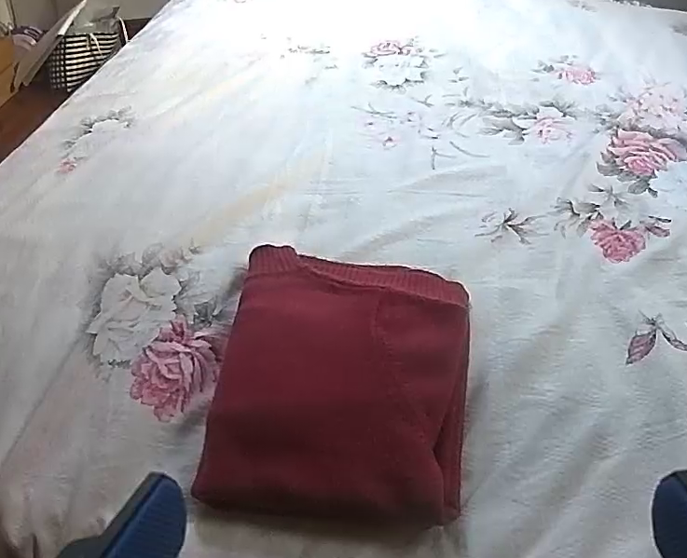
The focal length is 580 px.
Operator: Which of the dark red garment at x=339, y=397 and the floral bedspread at x=325, y=131 is the camera farther from?
Options: the floral bedspread | the dark red garment
Robot: the floral bedspread
Operator: Tell me the distance from the camera to the point at x=471, y=537.
Options: 295 millimetres | 442 millimetres
Robot: 442 millimetres
Operator: Based on this photo, what's the distance between the floral bedspread at x=325, y=131 and the point at x=86, y=319?
Options: 255 millimetres | 1002 millimetres | 129 millimetres | 506 millimetres
Robot: 506 millimetres
Operator: what is the distance from camera to the point at x=220, y=330 minus the distance to the point at x=550, y=507
Options: 234 millimetres | 162 millimetres
Robot: 162 millimetres
Operator: Tell me the distance from the camera to the point at x=255, y=336.
Options: 564 millimetres | 1021 millimetres
Robot: 564 millimetres
Operator: Let me know whether the point at x=86, y=319 is farther from the camera than 1000 millimetres.
Options: Yes | No
Robot: No
